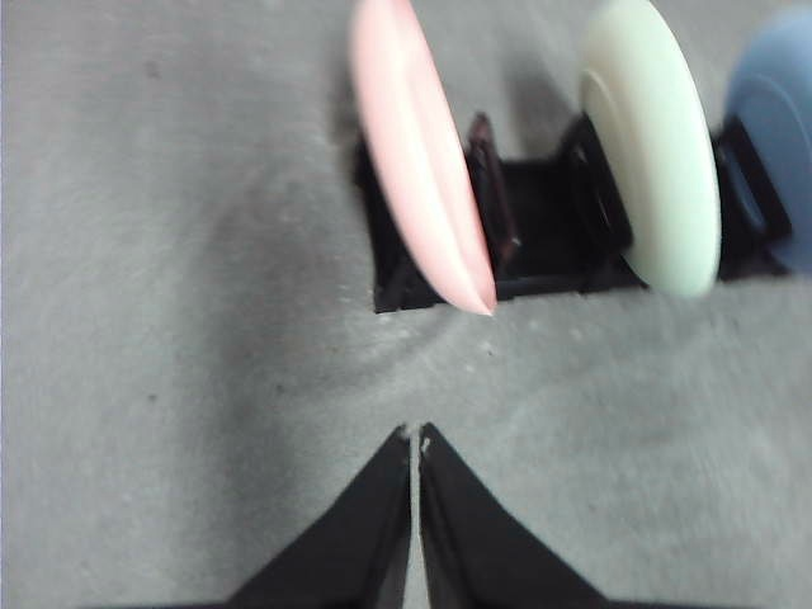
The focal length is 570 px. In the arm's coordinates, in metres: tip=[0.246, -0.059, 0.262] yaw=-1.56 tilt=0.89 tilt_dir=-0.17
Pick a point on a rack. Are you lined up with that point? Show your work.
Rack: at (558, 248)
Where the gripper would land if lowered straight down: (330, 558)
Error right in the image: about 0.158 m
Error up in the image: about 0.219 m
Image right, in the arm's axes = (cos(yaw), sin(yaw)) = (cos(-1.56), sin(-1.56)) = (0.011, -1.000)
Image up, in the arm's axes = (-sin(yaw), cos(yaw)) = (1.000, 0.011)
Move = error right * image right + error up * image up = 0.158 * (0.011, -1.000) + 0.219 * (1.000, 0.011) = (0.221, -0.156) m
Goal = tip + move = (0.246, -0.059) + (0.221, -0.156) = (0.467, -0.215) m
Length of the move = sqrt(0.221^2 + (-0.156)^2) = 0.271 m
Lined up (within 0.02 m)? 0.271 >= 0.02, so no
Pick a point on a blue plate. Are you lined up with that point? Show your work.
Blue plate: at (774, 152)
Where the gripper would land if lowered straight down: (330, 558)
Error right in the image: about 0.289 m
Error up in the image: about 0.260 m
Image right, in the arm's axes = (cos(yaw), sin(yaw)) = (cos(-1.56), sin(-1.56)) = (0.011, -1.000)
Image up, in the arm's axes = (-sin(yaw), cos(yaw)) = (1.000, 0.011)
Move = error right * image right + error up * image up = 0.289 * (0.011, -1.000) + 0.260 * (1.000, 0.011) = (0.263, -0.286) m
Goal = tip + move = (0.246, -0.059) + (0.263, -0.286) = (0.509, -0.345) m
Length of the move = sqrt(0.263^2 + (-0.286)^2) = 0.389 m
Lined up (within 0.02 m)? 0.389 >= 0.02, so no
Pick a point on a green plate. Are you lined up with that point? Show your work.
Green plate: at (654, 152)
Where the gripper would land if lowered straight down: (330, 558)
Error right in the image: about 0.144 m
Error up in the image: about 0.182 m
Image right, in the arm's axes = (cos(yaw), sin(yaw)) = (cos(-1.56), sin(-1.56)) = (0.011, -1.000)
Image up, in the arm's axes = (-sin(yaw), cos(yaw)) = (1.000, 0.011)
Move = error right * image right + error up * image up = 0.144 * (0.011, -1.000) + 0.182 * (1.000, 0.011) = (0.184, -0.142) m
Goal = tip + move = (0.246, -0.059) + (0.184, -0.142) = (0.430, -0.201) m
Length of the move = sqrt(0.184^2 + (-0.142)^2) = 0.232 m
Lined up (within 0.02 m)? 0.232 >= 0.02, so no
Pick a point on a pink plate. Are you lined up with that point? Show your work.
Pink plate: at (419, 152)
Where the gripper would land if lowered straight down: (330, 558)
Error right in the image: about 0.017 m
Error up in the image: about 0.152 m
Image right, in the arm's axes = (cos(yaw), sin(yaw)) = (cos(-1.56), sin(-1.56)) = (0.011, -1.000)
Image up, in the arm's axes = (-sin(yaw), cos(yaw)) = (1.000, 0.011)
Move = error right * image right + error up * image up = 0.017 * (0.011, -1.000) + 0.152 * (1.000, 0.011) = (0.152, -0.015) m
Goal = tip + move = (0.246, -0.059) + (0.152, -0.015) = (0.398, -0.074) m
Length of the move = sqrt(0.152^2 + (-0.015)^2) = 0.153 m
Lined up (within 0.02 m)? 0.153 >= 0.02, so no
